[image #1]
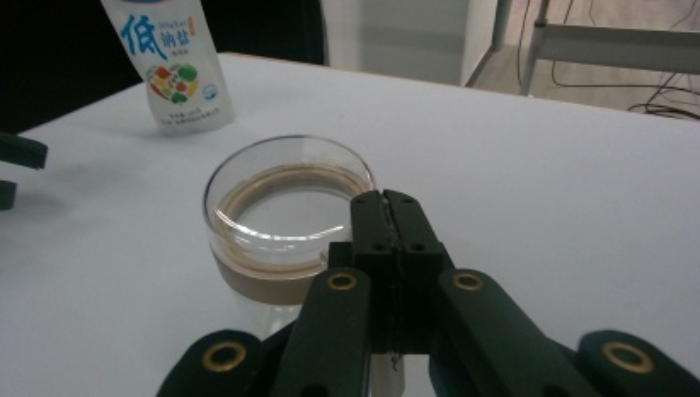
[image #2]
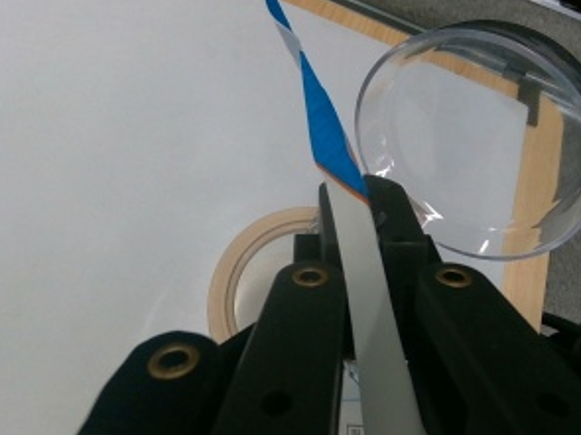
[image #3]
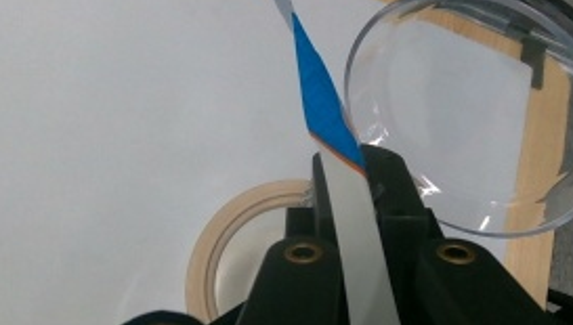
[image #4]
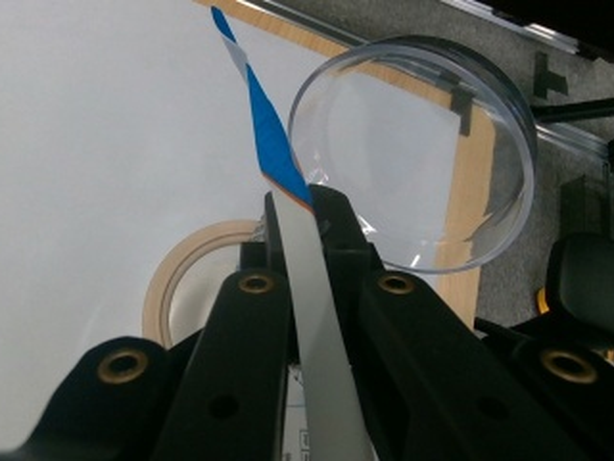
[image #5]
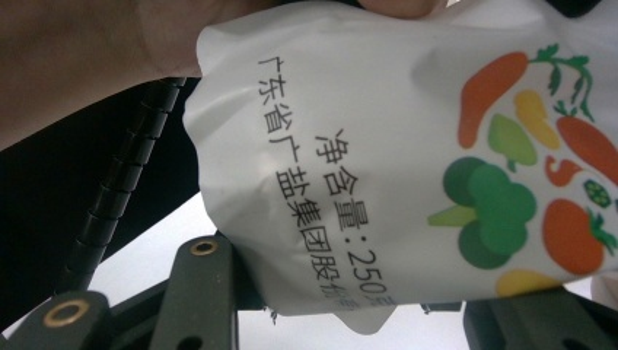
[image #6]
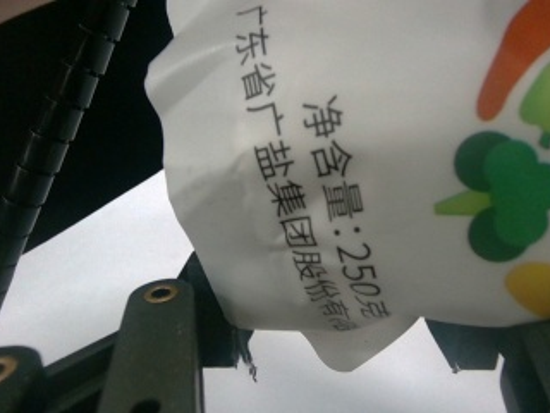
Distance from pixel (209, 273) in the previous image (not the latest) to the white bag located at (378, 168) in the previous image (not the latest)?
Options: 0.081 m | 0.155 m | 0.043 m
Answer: 0.043 m
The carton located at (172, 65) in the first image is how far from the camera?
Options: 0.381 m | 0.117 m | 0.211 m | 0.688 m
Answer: 0.381 m
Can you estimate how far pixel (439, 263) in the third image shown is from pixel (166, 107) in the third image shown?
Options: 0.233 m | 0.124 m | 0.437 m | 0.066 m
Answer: 0.233 m
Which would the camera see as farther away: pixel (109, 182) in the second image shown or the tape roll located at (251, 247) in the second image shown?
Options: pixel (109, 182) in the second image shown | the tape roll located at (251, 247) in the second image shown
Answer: pixel (109, 182) in the second image shown
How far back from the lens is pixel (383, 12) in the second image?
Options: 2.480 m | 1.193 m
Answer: 1.193 m
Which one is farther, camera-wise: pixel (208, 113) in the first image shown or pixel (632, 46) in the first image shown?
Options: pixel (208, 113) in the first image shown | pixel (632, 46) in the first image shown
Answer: pixel (632, 46) in the first image shown
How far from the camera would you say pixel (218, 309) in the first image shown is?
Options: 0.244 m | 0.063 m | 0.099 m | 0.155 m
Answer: 0.244 m
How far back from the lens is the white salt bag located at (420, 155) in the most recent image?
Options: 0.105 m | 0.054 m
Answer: 0.054 m
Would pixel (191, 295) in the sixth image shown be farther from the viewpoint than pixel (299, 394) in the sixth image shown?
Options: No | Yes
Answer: No
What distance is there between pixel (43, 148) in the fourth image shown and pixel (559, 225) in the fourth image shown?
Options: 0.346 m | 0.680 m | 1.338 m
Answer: 1.338 m
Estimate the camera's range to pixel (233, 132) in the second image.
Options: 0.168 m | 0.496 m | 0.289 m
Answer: 0.289 m
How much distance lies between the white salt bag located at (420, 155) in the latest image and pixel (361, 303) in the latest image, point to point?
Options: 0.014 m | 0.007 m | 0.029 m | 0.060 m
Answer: 0.029 m
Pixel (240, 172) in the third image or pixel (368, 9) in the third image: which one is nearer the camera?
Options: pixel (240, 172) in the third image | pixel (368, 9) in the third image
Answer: pixel (240, 172) in the third image
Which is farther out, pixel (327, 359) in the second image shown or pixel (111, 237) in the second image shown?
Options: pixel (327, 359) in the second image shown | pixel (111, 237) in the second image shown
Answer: pixel (111, 237) in the second image shown
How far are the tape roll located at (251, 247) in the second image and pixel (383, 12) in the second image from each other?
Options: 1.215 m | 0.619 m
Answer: 1.215 m
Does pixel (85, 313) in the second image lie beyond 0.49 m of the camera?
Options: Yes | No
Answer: No
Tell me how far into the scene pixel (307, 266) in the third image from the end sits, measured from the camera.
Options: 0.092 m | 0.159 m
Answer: 0.092 m
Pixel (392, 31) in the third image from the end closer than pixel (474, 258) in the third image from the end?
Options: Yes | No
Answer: No
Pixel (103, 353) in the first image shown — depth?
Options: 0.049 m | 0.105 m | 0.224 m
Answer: 0.224 m
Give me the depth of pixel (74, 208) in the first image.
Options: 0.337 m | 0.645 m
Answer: 0.337 m
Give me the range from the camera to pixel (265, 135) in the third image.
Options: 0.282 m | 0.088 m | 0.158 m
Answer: 0.282 m
